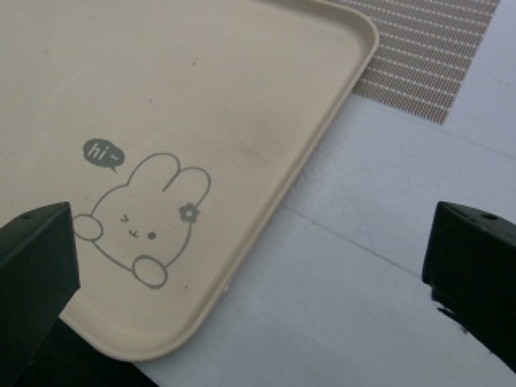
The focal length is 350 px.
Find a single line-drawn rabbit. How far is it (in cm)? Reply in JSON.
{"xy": [139, 221], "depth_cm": 19.7}
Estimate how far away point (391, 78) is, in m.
0.23
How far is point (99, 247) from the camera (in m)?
0.19
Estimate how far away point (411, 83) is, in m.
0.23
